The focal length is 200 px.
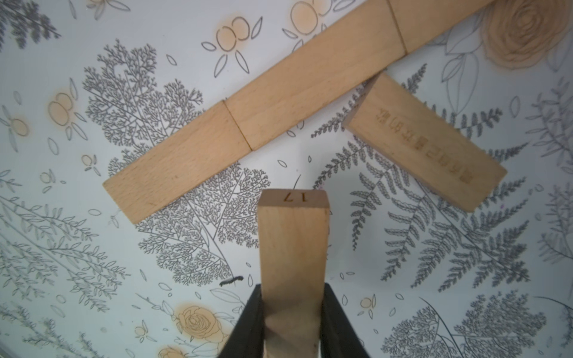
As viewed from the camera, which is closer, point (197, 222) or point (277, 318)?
point (277, 318)

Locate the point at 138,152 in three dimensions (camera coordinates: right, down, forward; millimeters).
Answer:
(-83, -14, 110)

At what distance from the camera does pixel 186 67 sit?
99 mm

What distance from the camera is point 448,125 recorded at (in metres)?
0.090

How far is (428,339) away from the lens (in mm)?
139

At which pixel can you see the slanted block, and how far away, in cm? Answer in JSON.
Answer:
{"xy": [424, 139], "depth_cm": 9.1}

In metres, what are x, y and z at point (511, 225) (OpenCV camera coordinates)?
(0.130, 0.025, 0.116)

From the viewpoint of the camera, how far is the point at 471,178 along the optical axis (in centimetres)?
9.5

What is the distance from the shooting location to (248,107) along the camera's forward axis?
0.089 m

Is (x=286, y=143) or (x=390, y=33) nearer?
(x=390, y=33)

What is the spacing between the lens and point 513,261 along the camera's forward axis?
0.402 feet

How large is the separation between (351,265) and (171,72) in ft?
0.464

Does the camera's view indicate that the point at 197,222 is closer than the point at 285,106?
No

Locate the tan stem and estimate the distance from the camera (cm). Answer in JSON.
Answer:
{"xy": [279, 102], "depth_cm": 8.8}

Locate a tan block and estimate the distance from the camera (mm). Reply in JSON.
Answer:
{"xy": [294, 242], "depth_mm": 73}

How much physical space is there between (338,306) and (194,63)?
4.74 inches

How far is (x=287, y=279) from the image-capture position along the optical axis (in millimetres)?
78

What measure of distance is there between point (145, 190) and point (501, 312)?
0.749 feet

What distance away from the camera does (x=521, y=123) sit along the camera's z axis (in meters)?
0.102
